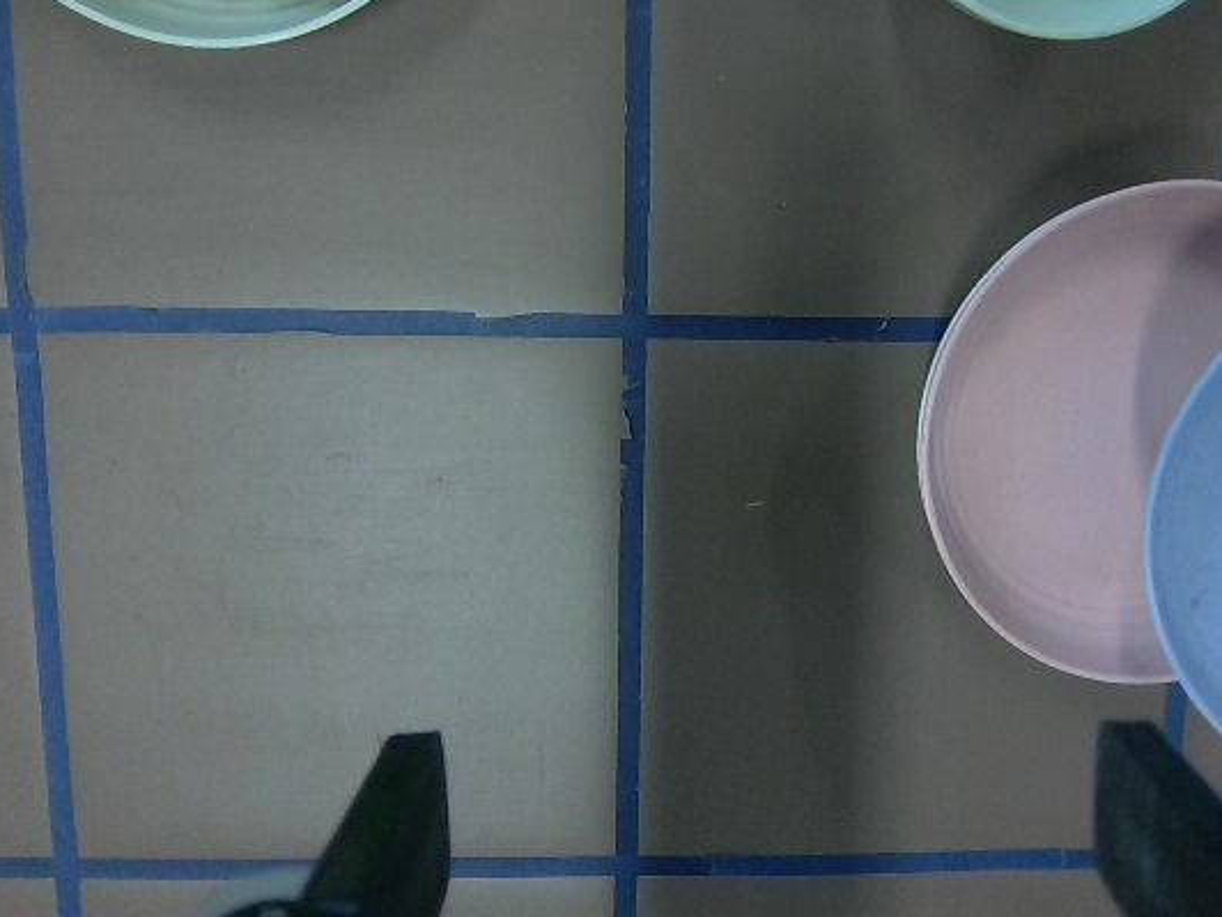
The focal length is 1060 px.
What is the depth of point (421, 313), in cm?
42.7
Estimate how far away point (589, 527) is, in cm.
44.4
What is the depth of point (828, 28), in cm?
41.6
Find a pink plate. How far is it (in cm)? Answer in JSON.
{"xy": [1076, 348], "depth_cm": 43.3}
